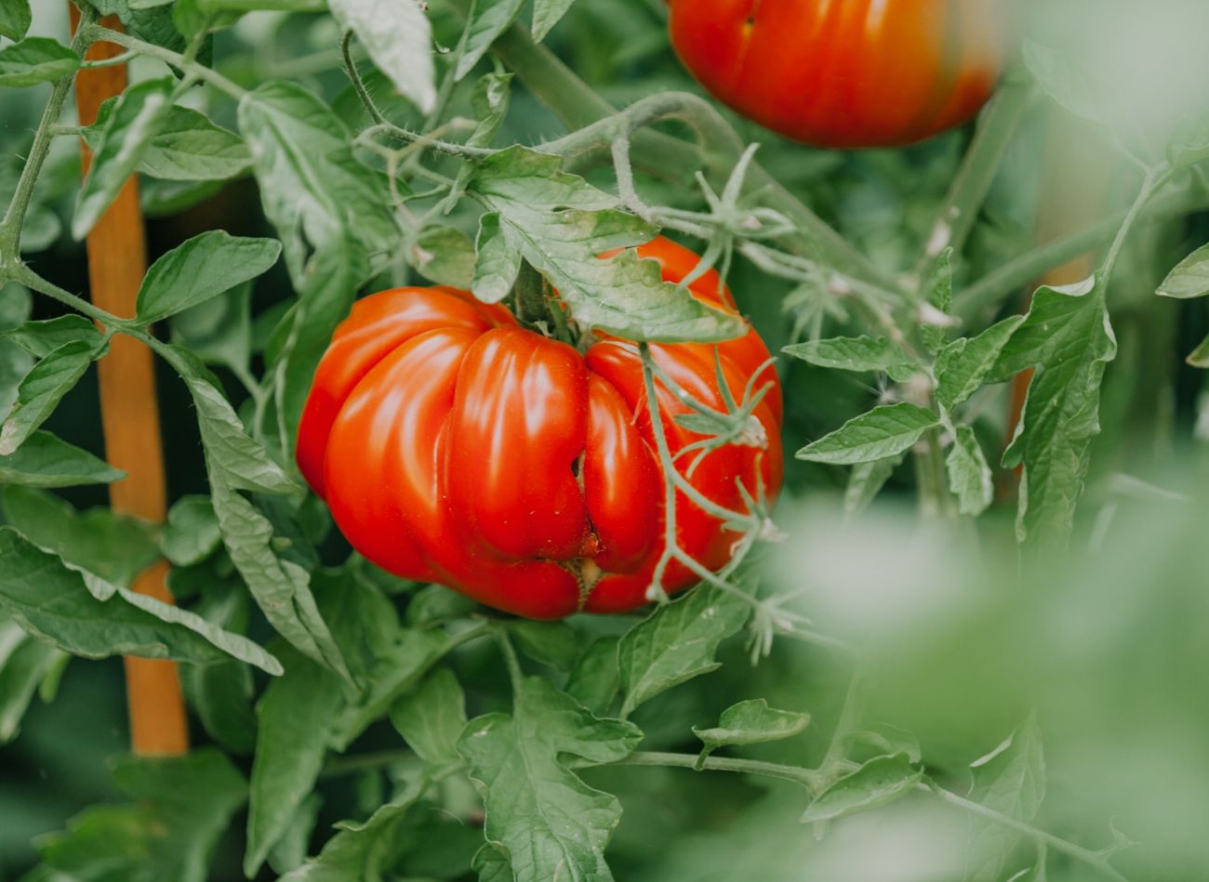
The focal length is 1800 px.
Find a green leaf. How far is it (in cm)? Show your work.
Pixel: (575, 250)
Edge pixels: (472, 180), (717, 339)
Size in the image = √((717 - 472)² + (339 - 180)²) = 292 px
Actual size ≈ 5.7 cm
Depth = focal length × actual size / size in the image = 1800 × 5.7 / 292 = 35.1 cm
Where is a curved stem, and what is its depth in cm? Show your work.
Pixel: (1024, 829)
Edge pixels: (920, 783), (1125, 880)
Size in the image = √((1125 - 920)² + (880 - 783)²) = 227 px
Actual size ≈ 4.8 cm
Depth = focal length × actual size / size in the image = 1800 × 4.8 / 227 = 38.1 cm
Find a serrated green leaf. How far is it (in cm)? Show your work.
Pixel: (1056, 405)
Edge pixels: (1041, 545), (1070, 286)
Size in the image = √((1070 - 1041)² + (545 - 286)²) = 261 px
Actual size ≈ 5.4 cm
Depth = focal length × actual size / size in the image = 1800 × 5.4 / 261 = 37.2 cm
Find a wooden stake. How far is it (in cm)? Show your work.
Pixel: (128, 409)
Edge pixels: (68, 4), (165, 753)
Size in the image = √((165 - 68)² + (753 - 4)²) = 755 px
Actual size ≈ 19.8 cm
Depth = focal length × actual size / size in the image = 1800 × 19.8 / 755 = 47.2 cm
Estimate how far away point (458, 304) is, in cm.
42.2
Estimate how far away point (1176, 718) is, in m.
0.226
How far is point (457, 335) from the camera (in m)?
0.410
